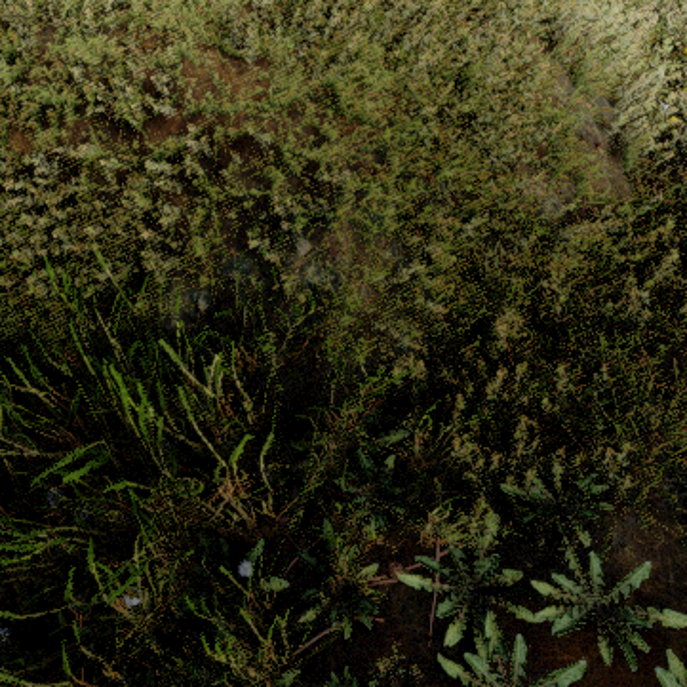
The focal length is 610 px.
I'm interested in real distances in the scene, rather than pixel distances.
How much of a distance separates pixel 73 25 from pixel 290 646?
6.66 ft

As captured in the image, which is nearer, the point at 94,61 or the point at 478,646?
the point at 478,646

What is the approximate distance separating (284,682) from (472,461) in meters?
0.80

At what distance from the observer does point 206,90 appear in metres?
1.94

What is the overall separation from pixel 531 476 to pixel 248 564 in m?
0.80

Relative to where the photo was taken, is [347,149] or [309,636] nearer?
[309,636]

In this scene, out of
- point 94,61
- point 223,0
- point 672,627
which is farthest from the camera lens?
point 223,0

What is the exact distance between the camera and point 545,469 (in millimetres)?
1934

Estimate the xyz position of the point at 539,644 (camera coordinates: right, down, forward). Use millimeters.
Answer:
(454, 721, 1653)

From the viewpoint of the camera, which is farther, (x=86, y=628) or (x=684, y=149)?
(x=684, y=149)

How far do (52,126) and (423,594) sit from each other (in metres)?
1.85

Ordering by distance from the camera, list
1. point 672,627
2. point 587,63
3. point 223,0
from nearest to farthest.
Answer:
point 672,627 < point 223,0 < point 587,63

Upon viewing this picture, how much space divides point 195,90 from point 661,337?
5.64 ft

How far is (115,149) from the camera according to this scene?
6.06ft

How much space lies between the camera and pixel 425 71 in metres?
2.09

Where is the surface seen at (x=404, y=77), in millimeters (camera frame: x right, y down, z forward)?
(201, -944, 2137)

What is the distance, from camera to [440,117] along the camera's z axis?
2.17 m

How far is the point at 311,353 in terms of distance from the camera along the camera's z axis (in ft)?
6.66

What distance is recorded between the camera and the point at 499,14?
2.23 m

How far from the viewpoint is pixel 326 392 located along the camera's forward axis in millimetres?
2081

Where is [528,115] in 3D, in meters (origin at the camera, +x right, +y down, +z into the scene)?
(0.61, -0.79, 2.17)

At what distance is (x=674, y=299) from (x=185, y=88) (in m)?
1.77

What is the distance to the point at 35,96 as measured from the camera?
6.12 feet
